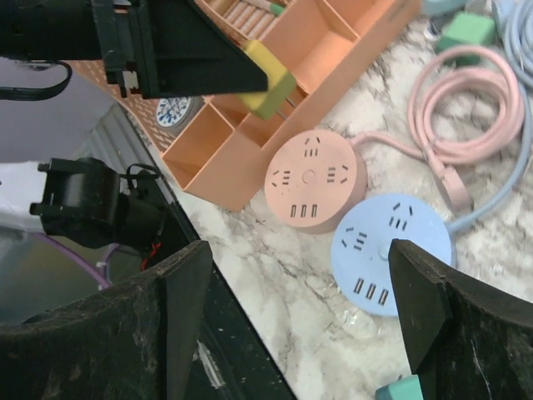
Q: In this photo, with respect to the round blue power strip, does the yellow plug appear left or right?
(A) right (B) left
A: B
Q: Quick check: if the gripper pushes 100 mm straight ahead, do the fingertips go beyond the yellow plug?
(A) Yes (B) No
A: B
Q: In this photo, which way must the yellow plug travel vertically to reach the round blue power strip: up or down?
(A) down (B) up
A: A
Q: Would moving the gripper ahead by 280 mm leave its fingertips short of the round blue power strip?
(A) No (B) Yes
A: A
